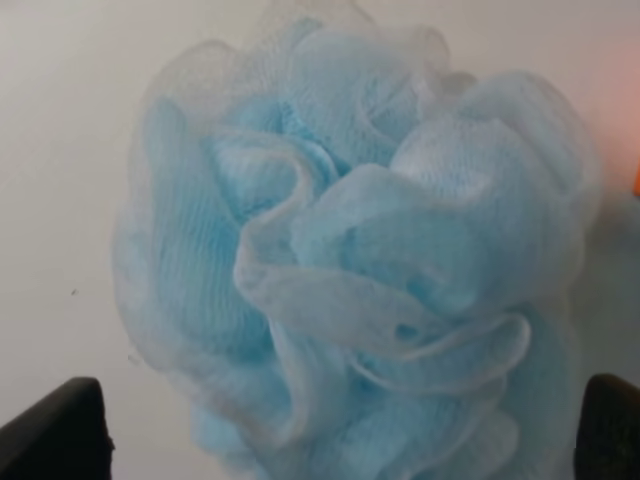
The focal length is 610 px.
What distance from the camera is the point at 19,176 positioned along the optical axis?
247 mm

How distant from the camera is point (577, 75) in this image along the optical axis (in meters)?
0.218

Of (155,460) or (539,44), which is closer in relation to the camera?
(539,44)

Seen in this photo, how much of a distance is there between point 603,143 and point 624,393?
13.5cm

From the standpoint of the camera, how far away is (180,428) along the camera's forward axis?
10.30 inches

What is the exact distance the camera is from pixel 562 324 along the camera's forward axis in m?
0.227

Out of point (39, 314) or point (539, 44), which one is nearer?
point (539, 44)

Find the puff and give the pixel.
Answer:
(360, 260)

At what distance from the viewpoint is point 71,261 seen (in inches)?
9.93

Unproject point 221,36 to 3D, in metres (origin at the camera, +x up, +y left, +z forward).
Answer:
(0.075, 0.037, 0.226)

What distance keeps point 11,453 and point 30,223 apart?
0.584 ft

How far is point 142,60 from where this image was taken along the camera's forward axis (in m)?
0.232

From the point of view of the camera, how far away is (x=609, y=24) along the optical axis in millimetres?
214

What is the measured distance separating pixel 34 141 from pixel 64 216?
0.031m

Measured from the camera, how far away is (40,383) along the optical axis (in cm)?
26.8

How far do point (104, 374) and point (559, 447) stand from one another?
18.5cm

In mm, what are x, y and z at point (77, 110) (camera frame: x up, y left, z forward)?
(51, 95, 238)
